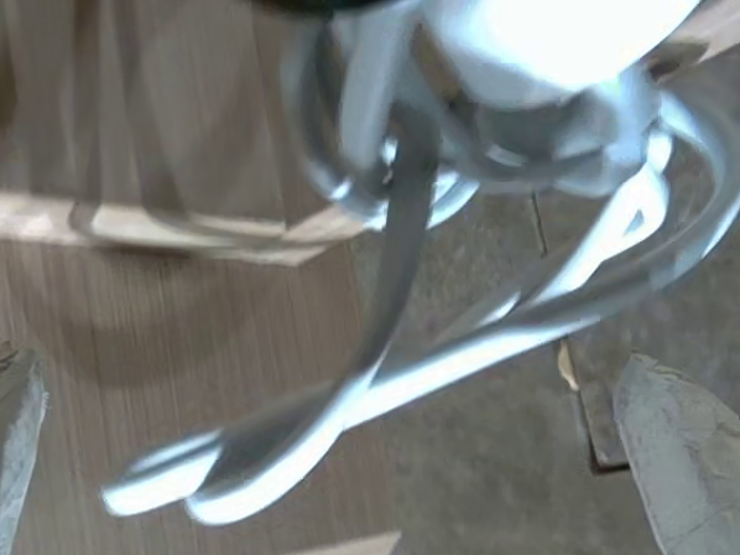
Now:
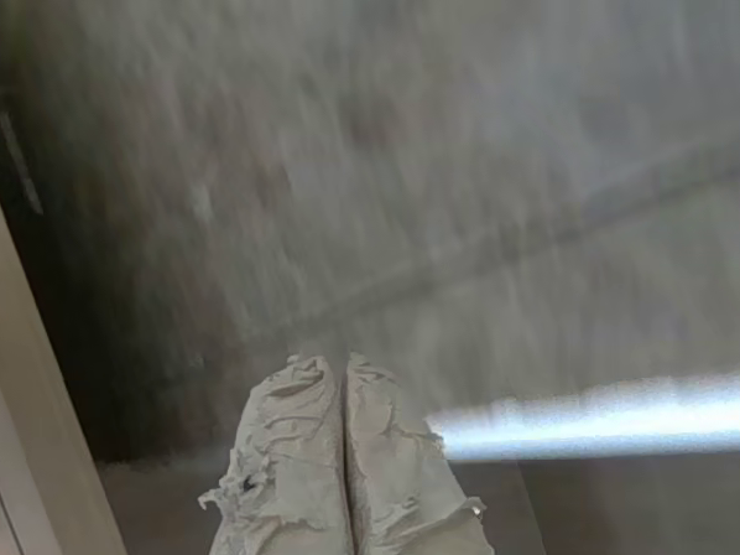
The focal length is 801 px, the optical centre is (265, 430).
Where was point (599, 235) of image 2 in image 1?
out of view
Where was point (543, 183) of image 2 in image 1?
out of view
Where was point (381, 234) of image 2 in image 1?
out of view
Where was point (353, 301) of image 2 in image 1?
out of view
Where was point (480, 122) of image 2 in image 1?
out of view
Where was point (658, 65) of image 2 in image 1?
out of view
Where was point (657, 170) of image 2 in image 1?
out of view
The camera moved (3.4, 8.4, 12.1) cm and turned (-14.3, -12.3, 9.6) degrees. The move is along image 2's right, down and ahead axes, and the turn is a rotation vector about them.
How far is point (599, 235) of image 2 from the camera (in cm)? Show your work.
Same point in image 1: out of view, so can't triangulate
Depth by eye: about 23.0 cm
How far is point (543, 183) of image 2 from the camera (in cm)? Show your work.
Same point in image 1: out of view, so can't triangulate
Depth by eye: about 23.9 cm
